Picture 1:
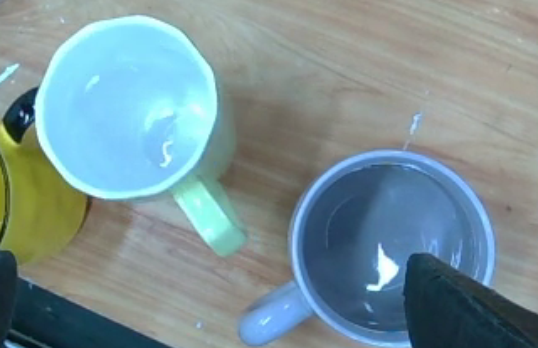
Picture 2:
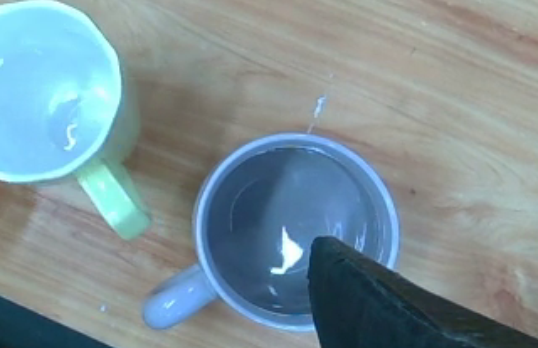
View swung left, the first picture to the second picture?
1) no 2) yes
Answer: 1)
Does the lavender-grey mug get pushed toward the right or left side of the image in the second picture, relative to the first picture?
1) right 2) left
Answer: 2)
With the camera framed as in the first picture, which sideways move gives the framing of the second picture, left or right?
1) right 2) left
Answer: 1)
